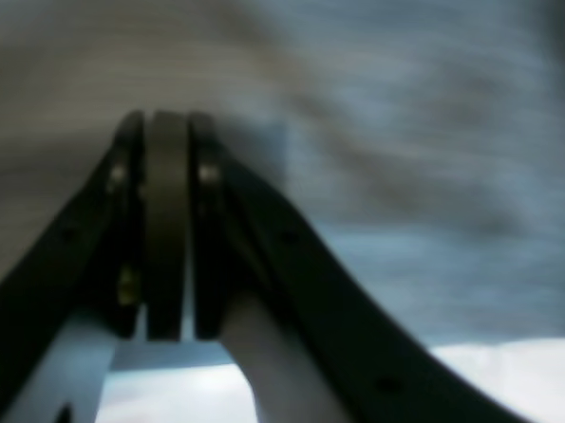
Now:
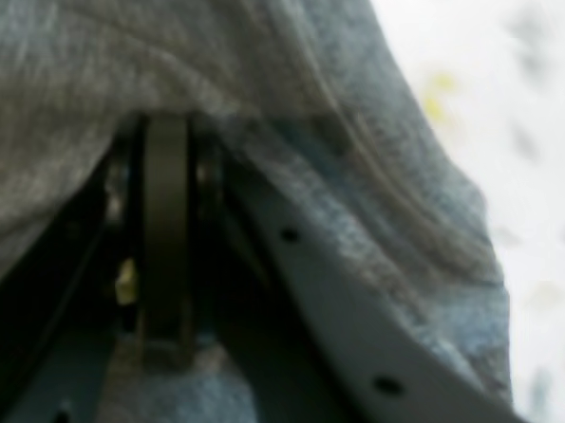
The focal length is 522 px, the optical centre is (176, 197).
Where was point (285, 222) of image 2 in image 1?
on the gripper
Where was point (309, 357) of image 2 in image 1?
on the gripper
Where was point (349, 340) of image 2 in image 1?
on the gripper
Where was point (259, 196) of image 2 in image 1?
on the gripper
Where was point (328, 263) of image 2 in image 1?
on the gripper
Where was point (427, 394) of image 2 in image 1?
on the gripper
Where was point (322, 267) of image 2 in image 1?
on the gripper
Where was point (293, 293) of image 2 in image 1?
on the gripper
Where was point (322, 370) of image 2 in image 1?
on the gripper
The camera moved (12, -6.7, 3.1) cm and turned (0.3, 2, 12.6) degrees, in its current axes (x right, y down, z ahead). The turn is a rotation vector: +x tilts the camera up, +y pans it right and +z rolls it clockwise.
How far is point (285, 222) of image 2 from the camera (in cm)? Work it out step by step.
Same point in image 1: it moves with the camera, so can't triangulate
Depth ≈ 8.6 cm
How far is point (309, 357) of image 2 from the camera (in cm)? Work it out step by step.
Same point in image 1: it moves with the camera, so can't triangulate
Depth ≈ 6.5 cm
